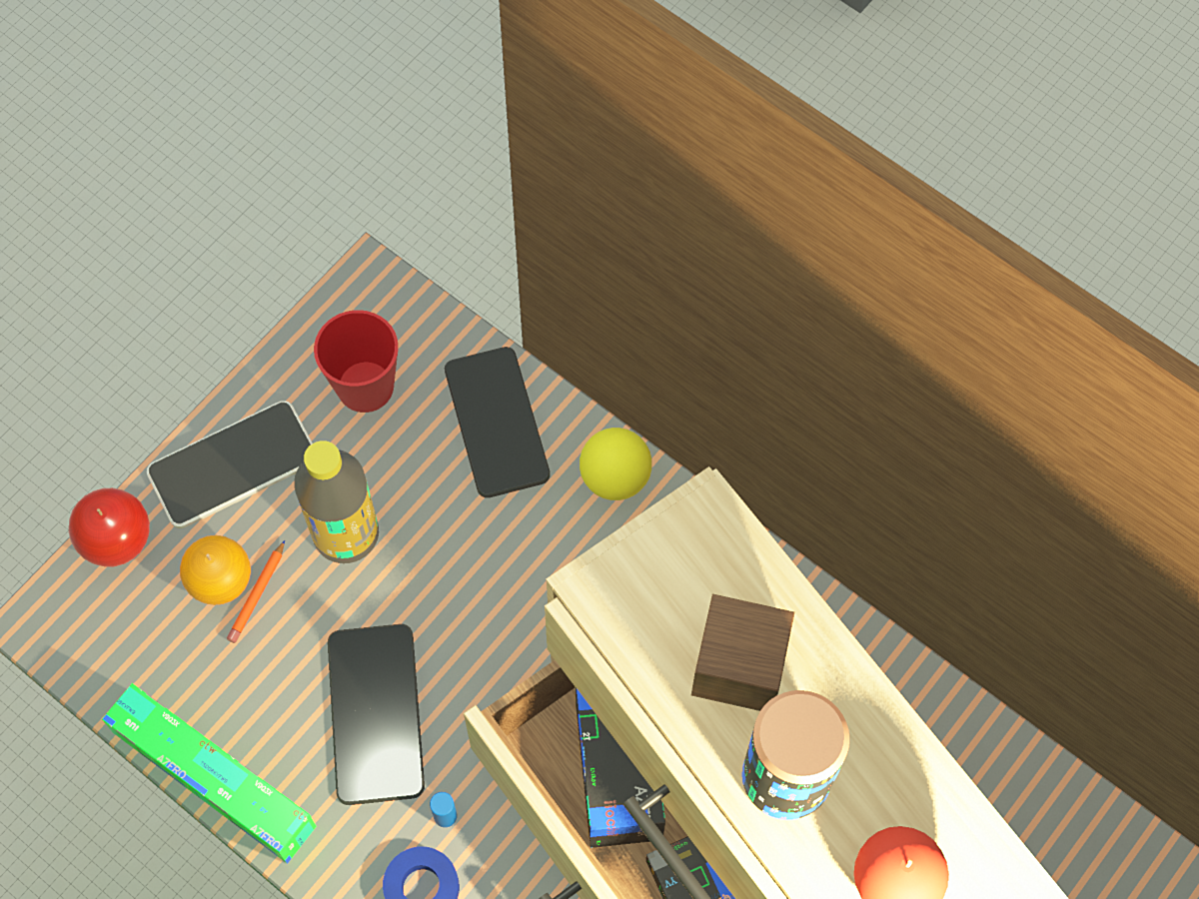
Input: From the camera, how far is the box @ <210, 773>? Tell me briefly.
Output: Seen from the camera, the box @ <210, 773> lies at a depth of 1.72 metres.
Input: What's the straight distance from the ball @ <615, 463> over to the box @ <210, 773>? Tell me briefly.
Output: A string stretched from the ball @ <615, 463> to the box @ <210, 773> would measure 0.44 metres.
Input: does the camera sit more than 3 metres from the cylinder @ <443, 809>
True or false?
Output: false
